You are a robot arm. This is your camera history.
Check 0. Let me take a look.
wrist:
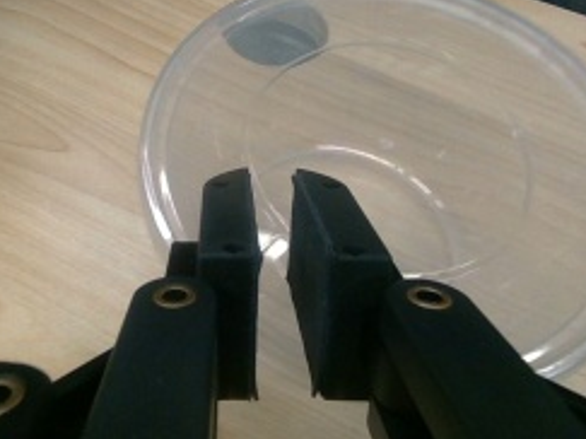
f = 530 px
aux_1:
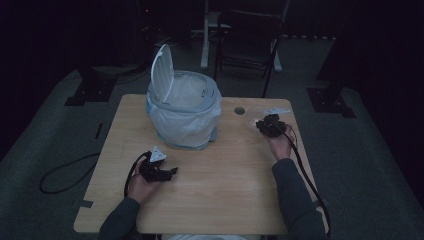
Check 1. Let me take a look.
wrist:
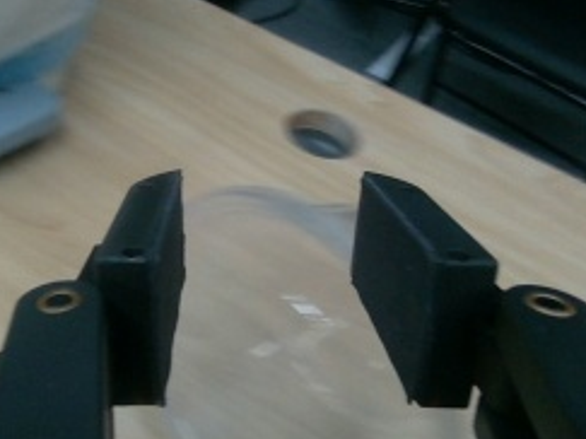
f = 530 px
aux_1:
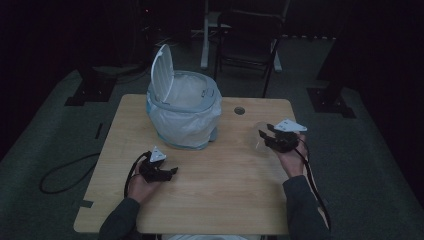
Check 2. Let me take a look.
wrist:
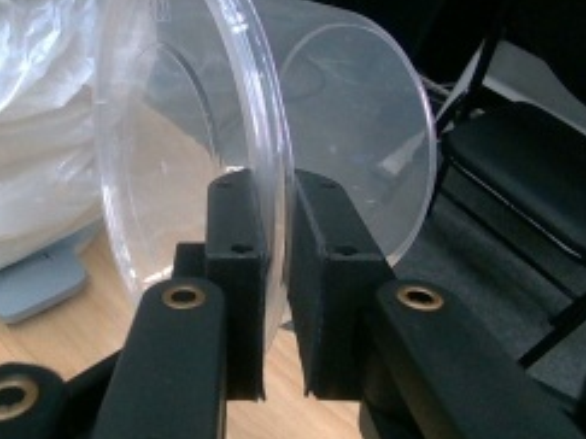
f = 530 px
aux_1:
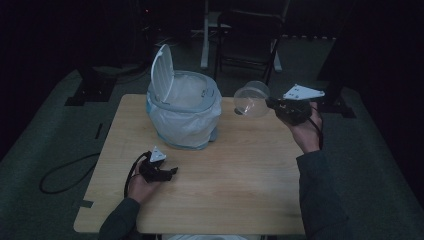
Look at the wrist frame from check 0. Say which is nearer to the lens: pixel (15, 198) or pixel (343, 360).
Pixel (343, 360).
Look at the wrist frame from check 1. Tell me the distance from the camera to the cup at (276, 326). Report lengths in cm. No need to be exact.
24 cm.
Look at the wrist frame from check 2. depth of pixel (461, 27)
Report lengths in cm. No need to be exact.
177 cm.
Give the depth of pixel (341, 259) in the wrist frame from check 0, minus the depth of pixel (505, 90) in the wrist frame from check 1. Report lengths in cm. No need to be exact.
-151 cm.
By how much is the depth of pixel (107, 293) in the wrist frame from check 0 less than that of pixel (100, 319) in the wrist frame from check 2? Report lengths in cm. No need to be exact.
20 cm.
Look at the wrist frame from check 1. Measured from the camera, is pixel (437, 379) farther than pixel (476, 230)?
No.
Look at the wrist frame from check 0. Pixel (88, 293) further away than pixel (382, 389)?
Yes.
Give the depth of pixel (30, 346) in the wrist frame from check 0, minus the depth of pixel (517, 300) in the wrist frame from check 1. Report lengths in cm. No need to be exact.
8 cm.
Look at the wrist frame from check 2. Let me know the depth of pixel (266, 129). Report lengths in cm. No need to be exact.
10 cm.
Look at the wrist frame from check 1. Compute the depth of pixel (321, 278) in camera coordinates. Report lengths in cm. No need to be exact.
27 cm.
